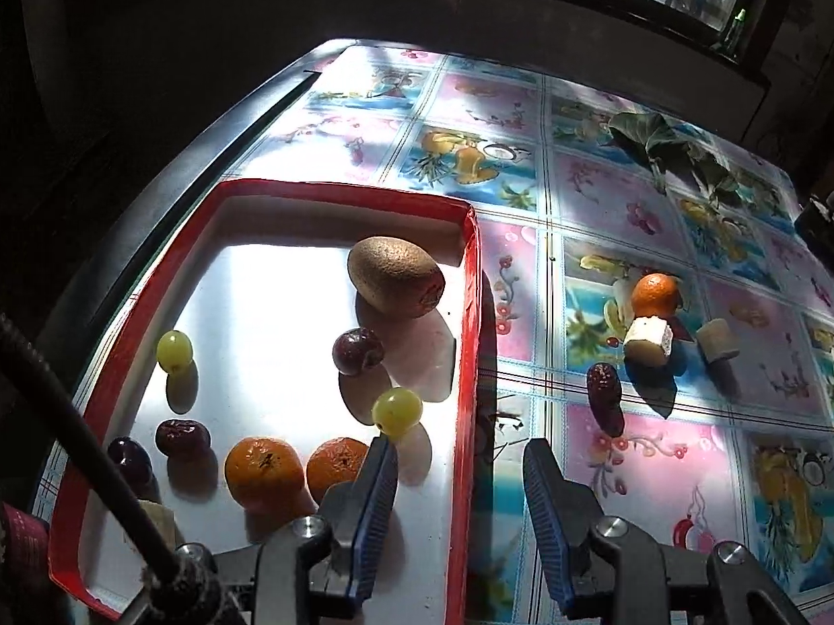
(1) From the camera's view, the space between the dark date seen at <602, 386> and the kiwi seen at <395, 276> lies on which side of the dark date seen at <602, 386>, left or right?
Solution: Left.
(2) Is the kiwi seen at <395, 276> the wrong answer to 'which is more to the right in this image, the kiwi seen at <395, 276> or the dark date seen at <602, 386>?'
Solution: Yes.
